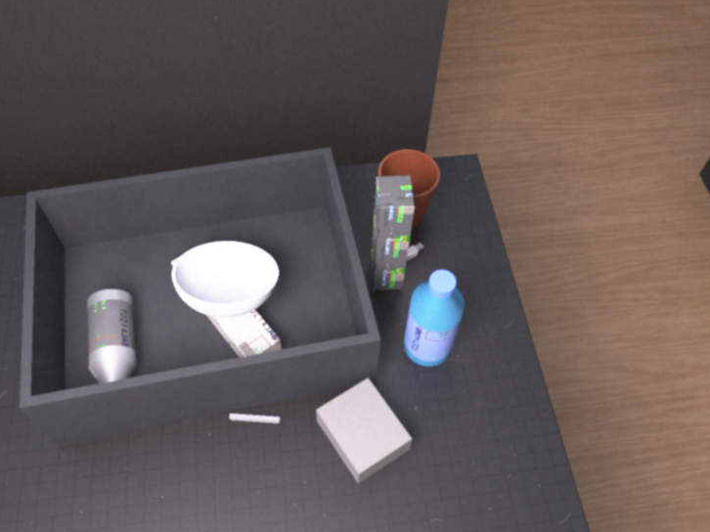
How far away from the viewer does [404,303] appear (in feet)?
3.248

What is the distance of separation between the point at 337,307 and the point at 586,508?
0.922 m

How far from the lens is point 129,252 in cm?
102.3

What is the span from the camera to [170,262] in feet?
3.330

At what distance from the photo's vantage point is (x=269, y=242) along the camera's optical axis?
1037 mm

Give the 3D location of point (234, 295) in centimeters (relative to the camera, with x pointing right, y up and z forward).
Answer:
(-15.7, -3.9, 93.3)

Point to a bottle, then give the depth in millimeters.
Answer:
[433, 319], 841 millimeters

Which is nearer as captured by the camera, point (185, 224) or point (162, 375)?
point (162, 375)

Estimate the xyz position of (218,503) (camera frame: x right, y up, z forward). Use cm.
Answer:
(-16.0, -27.8, 84.1)

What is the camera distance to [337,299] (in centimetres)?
98.8

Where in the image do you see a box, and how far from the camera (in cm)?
(391, 231), 88.1 cm

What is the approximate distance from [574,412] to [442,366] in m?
0.874

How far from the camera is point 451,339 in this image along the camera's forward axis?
0.893 m

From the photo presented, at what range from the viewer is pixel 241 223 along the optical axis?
105.4cm

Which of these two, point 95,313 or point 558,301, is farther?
point 558,301

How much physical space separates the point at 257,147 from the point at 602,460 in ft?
3.417

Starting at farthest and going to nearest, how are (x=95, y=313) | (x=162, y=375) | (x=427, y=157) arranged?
1. (x=427, y=157)
2. (x=95, y=313)
3. (x=162, y=375)

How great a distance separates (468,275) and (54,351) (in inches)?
21.96

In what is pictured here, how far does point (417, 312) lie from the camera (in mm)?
850
